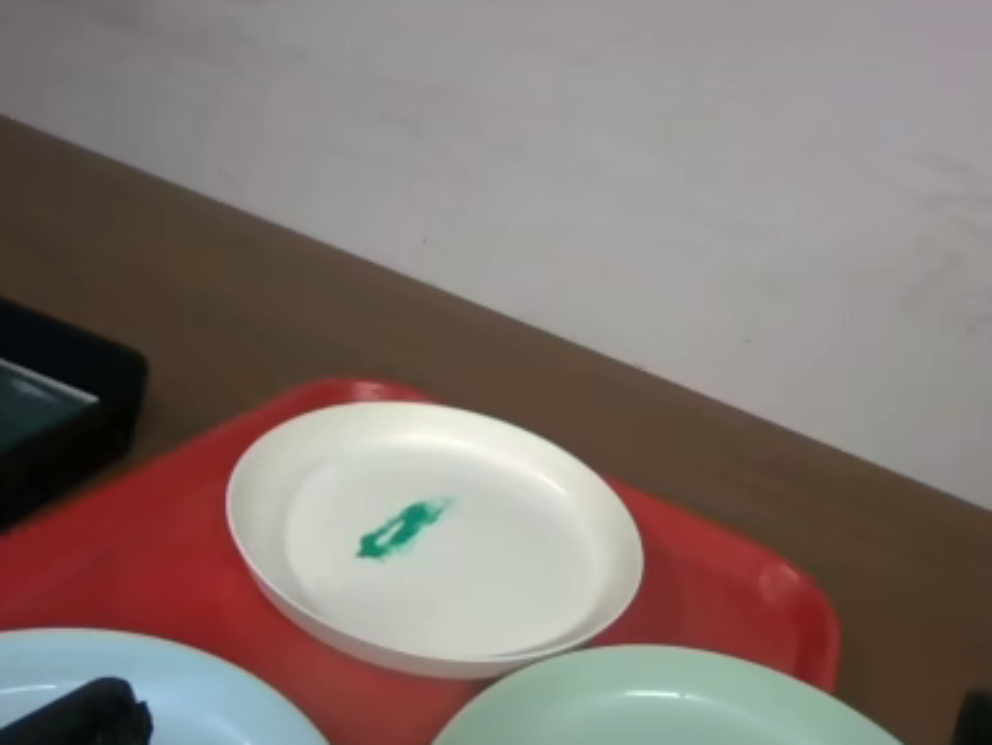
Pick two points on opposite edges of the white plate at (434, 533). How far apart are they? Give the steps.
Physical size ≈ 18.6 cm
Edge pixels: (227, 503), (641, 578)
Size in pixels = √((641 − 227)² + (578 − 503)²) = 421 px
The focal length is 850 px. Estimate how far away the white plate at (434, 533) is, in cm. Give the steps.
Distance = focal length × physical size / size in pixels = 850 × 18.6 / 421 = 37.6 cm
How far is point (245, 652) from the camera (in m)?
0.313
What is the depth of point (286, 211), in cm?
71.8
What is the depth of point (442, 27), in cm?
60.9
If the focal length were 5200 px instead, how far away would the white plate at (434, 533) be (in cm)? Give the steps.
Distance = focal length × physical size / size in pixels = 5200 × 18.6 / 421 = 229.7 cm
